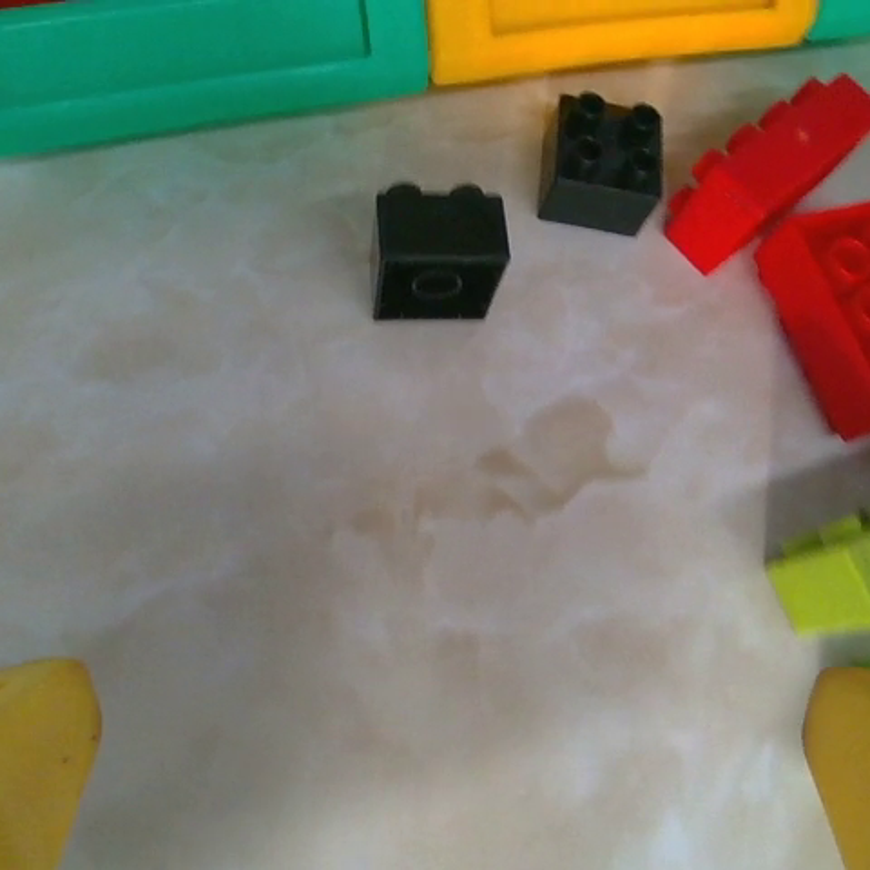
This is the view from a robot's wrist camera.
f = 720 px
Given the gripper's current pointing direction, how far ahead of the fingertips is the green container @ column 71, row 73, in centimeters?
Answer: 11.4 centimeters
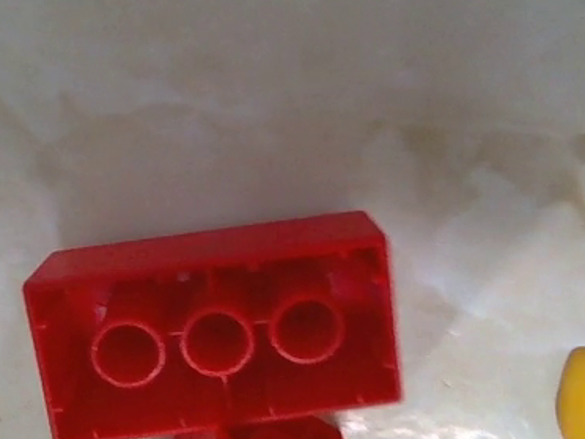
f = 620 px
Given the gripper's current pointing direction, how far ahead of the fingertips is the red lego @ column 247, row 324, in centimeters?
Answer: 1.6 centimeters
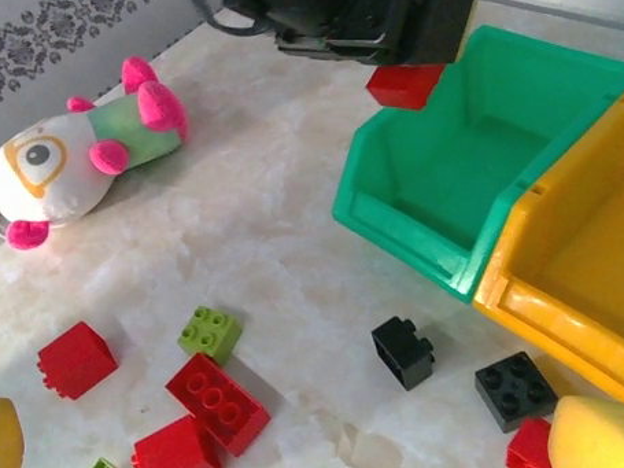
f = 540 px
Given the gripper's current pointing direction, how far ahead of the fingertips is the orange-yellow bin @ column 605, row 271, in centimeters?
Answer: 22.0 centimeters
